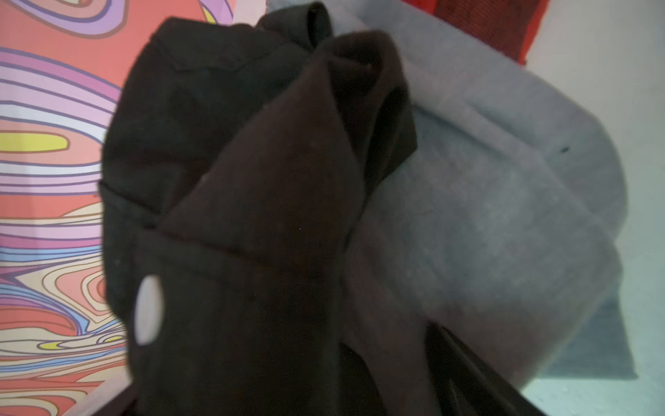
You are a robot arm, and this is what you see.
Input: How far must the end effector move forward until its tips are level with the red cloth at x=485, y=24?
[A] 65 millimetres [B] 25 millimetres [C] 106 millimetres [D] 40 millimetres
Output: A
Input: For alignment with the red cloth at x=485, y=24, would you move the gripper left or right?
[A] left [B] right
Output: B
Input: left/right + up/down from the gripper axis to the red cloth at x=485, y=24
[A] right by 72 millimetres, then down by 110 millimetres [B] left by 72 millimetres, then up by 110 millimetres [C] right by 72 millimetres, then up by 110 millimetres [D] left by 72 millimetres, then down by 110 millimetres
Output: C
